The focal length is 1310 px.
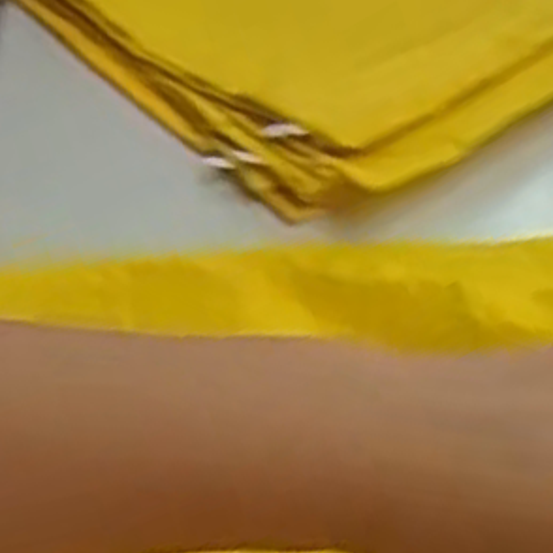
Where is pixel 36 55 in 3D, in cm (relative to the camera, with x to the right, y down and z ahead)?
(-15.9, -14.6, 86.1)

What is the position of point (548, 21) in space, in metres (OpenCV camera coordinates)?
(0.173, -0.162, 0.816)

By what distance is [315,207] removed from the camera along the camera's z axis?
73.2cm

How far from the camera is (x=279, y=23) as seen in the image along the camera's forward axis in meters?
1.029

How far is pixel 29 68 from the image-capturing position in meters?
0.856

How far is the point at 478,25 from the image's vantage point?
82.6cm

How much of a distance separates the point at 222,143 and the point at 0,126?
0.501 ft

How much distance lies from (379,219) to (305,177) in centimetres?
5.1

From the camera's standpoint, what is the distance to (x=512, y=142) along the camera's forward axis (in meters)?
0.767

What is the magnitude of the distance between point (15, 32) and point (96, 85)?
0.293 ft

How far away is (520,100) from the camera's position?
77.4 centimetres

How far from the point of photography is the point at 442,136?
74.7 centimetres

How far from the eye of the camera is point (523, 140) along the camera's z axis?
772mm

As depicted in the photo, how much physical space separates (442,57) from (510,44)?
0.141ft

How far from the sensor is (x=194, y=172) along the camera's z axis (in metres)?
0.776

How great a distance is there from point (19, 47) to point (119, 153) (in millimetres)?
131

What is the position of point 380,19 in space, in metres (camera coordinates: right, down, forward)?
(0.083, -0.205, 1.029)
